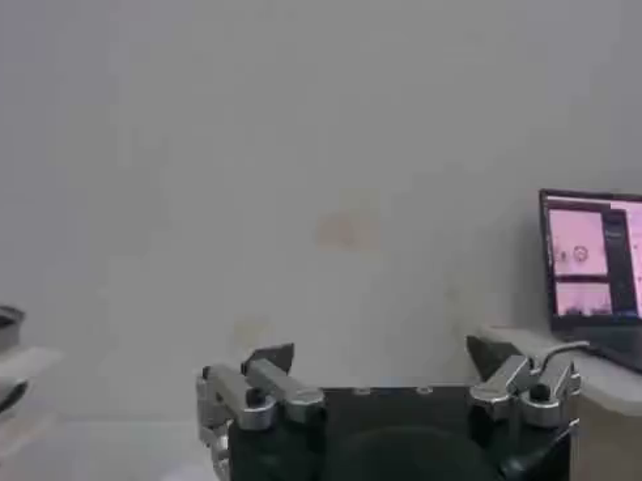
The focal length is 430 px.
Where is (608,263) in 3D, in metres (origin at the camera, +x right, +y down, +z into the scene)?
(0.521, 0.041, 0.721)

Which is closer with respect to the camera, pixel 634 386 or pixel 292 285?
pixel 634 386

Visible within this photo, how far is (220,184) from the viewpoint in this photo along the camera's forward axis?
2.380 ft

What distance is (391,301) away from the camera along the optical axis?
0.76 metres

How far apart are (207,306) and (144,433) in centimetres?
20.6

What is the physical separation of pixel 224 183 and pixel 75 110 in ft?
0.82

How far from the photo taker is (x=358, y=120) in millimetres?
749

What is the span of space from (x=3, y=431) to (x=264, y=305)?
388mm

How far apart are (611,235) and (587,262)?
7.9cm

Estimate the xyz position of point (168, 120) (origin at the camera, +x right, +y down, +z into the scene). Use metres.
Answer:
(-0.246, -0.193, 0.718)

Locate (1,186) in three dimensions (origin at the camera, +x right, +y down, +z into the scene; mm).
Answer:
(-487, -83, 699)

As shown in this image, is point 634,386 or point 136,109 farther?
point 136,109

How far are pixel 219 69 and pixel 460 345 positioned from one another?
64.1 cm

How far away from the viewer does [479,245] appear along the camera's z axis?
0.77 metres

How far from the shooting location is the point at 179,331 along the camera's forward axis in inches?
28.38

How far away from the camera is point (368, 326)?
752mm

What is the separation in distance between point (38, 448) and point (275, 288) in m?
0.39

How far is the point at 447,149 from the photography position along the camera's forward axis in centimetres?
76.6

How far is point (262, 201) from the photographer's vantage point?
2.401ft

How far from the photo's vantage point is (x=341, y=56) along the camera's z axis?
746 millimetres
